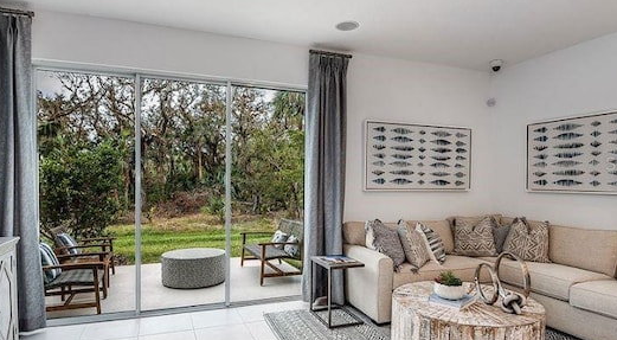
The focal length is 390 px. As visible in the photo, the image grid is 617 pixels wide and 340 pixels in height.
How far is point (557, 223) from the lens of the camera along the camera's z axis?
13.9 ft

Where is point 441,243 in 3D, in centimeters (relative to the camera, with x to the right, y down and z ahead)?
(139, 77, 409)

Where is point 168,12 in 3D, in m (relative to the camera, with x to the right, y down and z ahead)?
(-1.21, -1.36, 3.34)

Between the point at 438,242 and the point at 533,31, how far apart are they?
2.24 m

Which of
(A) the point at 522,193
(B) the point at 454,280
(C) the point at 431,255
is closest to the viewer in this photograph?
(B) the point at 454,280

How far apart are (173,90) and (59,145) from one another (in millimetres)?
1122

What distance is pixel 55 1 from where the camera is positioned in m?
3.13

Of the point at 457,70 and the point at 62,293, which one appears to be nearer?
the point at 62,293

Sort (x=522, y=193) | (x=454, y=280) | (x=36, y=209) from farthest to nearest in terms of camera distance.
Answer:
(x=522, y=193) > (x=36, y=209) > (x=454, y=280)

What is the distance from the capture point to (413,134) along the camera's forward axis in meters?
4.64

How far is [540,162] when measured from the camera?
4413 mm

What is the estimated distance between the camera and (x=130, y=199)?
3702 mm

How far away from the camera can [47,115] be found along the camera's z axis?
137 inches

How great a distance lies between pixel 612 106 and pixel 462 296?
2644 mm

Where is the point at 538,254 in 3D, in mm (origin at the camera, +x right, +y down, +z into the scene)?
(2315, 846, 3938)

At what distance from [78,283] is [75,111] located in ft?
5.06

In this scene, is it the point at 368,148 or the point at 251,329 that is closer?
the point at 251,329

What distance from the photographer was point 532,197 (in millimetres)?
4533

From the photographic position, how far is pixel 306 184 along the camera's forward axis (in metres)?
4.17

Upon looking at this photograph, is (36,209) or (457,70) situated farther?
(457,70)

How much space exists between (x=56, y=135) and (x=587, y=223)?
521 centimetres

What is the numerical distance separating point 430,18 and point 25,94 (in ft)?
11.3

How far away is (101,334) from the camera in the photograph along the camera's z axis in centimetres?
327
